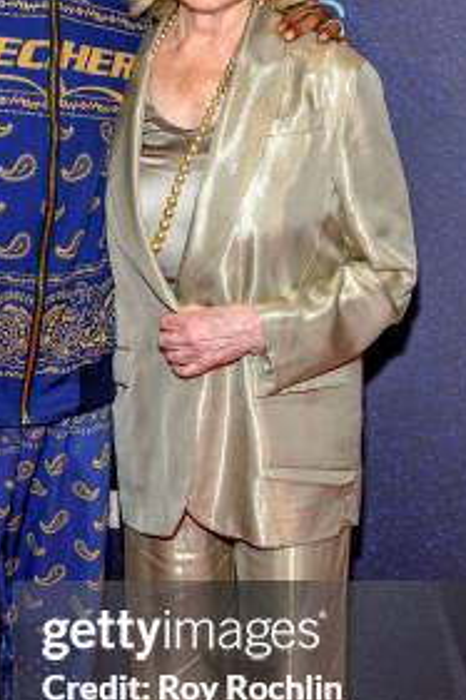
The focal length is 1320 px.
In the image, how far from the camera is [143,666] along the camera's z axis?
2.37 meters

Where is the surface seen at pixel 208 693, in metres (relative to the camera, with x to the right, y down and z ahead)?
(-0.05, 0.63, 2.40)

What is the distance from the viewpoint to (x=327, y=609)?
90.0 inches

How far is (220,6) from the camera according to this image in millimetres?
2127

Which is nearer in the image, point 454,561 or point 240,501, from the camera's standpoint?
point 240,501

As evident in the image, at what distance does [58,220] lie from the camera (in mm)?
2119

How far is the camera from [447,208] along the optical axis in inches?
106

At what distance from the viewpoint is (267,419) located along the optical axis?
2.18 metres

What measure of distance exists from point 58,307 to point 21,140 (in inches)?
11.0

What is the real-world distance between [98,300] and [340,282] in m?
0.41

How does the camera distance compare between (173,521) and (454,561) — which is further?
(454,561)

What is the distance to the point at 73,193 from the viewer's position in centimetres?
214

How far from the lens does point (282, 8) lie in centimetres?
219

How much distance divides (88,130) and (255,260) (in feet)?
1.12

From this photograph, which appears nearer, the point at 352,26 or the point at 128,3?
the point at 128,3

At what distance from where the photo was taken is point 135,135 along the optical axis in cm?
215

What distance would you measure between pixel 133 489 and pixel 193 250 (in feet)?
1.45

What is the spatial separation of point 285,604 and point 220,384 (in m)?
0.39

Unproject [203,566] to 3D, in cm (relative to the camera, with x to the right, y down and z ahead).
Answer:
(-5, 38, 232)

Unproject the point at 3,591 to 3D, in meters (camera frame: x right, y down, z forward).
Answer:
(-0.42, 0.44, 2.39)

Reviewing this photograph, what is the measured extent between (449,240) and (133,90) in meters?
0.82
